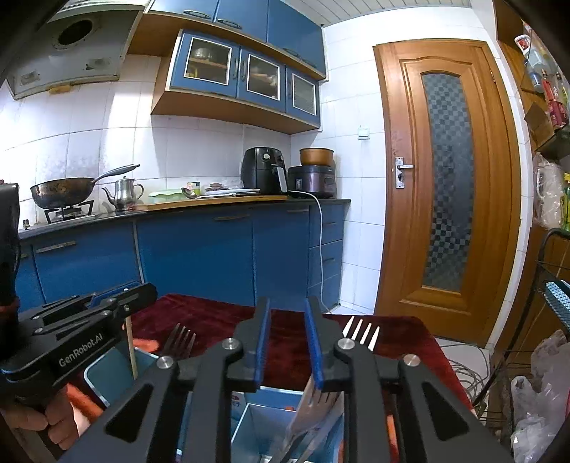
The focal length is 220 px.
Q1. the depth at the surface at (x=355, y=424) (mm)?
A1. Approximately 43 millimetres.

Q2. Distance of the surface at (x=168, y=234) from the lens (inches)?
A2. Approximately 24.9 inches.

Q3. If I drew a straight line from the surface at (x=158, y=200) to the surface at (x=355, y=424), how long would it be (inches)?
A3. Approximately 43.5 inches.

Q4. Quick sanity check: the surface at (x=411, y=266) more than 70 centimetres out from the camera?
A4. Yes.

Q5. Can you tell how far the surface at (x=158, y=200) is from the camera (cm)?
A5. Approximately 90.9 centimetres.

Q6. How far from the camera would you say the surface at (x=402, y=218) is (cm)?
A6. Approximately 108.3 centimetres.

